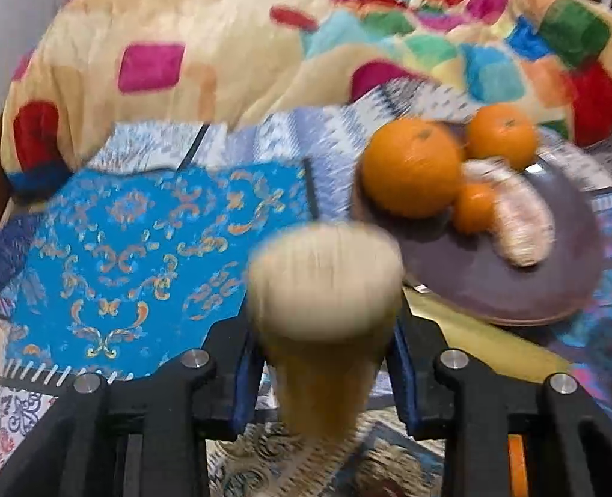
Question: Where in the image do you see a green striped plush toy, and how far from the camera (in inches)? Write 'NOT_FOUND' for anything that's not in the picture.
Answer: NOT_FOUND

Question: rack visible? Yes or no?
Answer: No.

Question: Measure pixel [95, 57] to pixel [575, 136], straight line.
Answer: Approximately 30.7 inches.

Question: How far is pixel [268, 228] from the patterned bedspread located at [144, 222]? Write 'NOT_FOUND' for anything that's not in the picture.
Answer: It's about 3.4 inches.

